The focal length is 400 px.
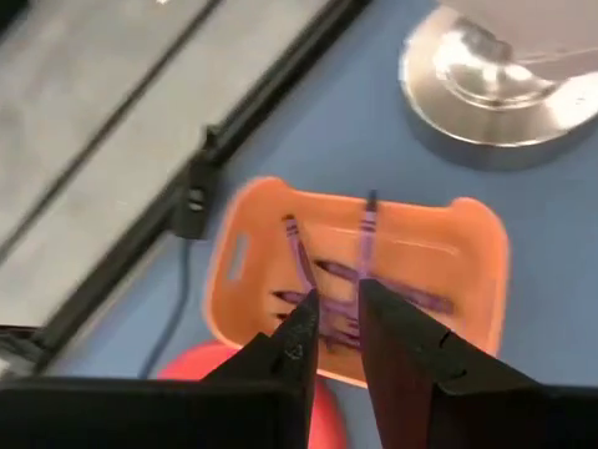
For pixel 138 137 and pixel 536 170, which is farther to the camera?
pixel 138 137

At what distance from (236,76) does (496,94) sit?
1295mm

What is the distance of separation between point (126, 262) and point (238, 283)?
11.9cm

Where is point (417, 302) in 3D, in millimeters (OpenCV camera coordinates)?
(74, 48, 251)

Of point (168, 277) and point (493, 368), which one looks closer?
point (493, 368)

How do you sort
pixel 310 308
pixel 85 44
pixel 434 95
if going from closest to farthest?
pixel 310 308 → pixel 434 95 → pixel 85 44

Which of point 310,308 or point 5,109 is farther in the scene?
point 5,109

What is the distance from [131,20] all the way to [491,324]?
1966mm

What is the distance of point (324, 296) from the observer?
273 mm

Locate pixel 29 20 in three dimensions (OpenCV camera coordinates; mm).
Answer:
(-1362, -1029, 1996)

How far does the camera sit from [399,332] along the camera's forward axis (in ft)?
0.244

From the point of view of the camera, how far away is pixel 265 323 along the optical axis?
10.87 inches

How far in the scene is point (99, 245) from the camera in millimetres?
1393

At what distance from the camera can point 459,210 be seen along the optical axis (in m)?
0.217

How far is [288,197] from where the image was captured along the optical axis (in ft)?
0.857

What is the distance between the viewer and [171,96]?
1489 millimetres

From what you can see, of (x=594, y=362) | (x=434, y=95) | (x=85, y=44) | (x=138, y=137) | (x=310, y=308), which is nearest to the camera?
(x=310, y=308)

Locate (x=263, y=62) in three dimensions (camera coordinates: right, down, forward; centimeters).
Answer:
(-12.2, -55.3, 138.3)

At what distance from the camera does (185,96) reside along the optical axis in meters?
1.464

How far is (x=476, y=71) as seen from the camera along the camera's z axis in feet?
0.785

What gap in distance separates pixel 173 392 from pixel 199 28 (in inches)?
68.53

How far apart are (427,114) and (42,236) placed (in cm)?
163.9

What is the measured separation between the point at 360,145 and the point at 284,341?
0.249 m
